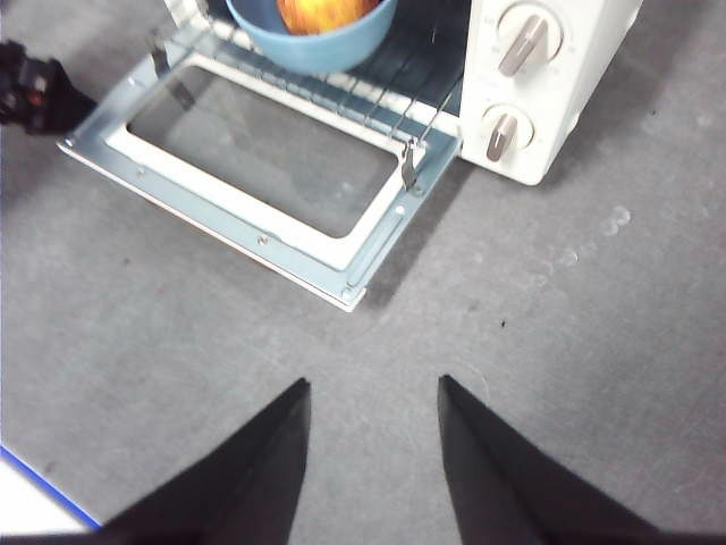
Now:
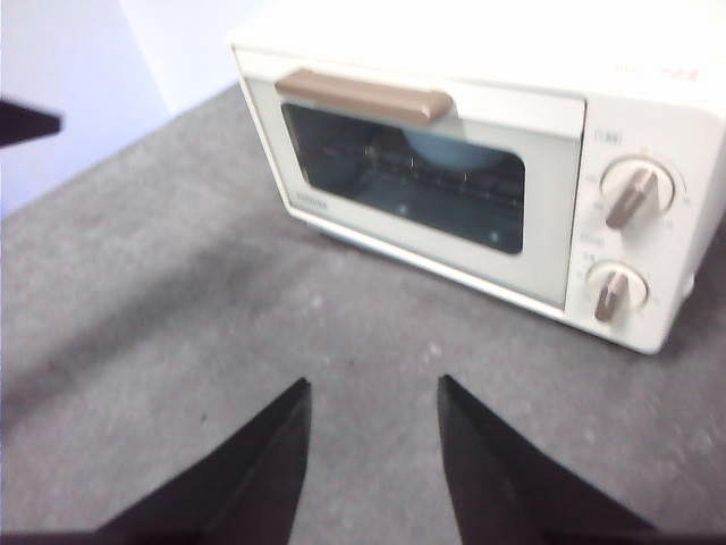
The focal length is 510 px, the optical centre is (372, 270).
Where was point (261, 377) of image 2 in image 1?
[179, 225]
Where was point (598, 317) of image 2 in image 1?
[489, 156]
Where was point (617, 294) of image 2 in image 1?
[506, 135]
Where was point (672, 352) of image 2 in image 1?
[553, 181]
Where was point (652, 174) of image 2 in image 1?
[543, 21]
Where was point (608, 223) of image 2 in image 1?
[500, 69]
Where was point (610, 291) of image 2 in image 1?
[500, 133]
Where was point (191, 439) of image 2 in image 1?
[120, 288]
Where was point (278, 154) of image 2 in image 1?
out of view
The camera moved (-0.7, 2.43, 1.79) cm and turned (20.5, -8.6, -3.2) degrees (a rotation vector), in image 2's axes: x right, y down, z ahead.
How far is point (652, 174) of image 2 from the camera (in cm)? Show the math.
Match in image 1: (543, 21)
Lens distortion: small
With the camera's turn undone = (543, 21) rotated by (-20.5, 8.6, 3.2) degrees = (620, 224)
Disparity in y = 224 − 174 = 50 px
Pixels from centre = 224 − 270 = -46 px
Depth = (focal length × move down − pixels from centre × move ahead) ÷ disparity = (510 × 2.43 − (-46) × 1.79) ÷ 50 = (1239.3 − (-82.34)) ÷ 50 = 1321.64 ÷ 50 = 26.4 cm
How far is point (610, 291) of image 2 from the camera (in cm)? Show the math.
Match in image 1: (500, 133)
Lens distortion: small
With the camera's turn undone = (500, 133) rotated by (-20.5, 8.6, 3.2) degrees = (583, 327)
Disparity in y = 327 − 291 = 36 px
Pixels from centre = 327 − 270 = 57 px
Depth = (focal length × move down − pixels from centre × move ahead) ÷ disparity = (510 × 2.43 − 57 × 1.79) ÷ 36 = (1239.3 − 102.03) ÷ 36 = 1137.27 ÷ 36 = 31.6 cm
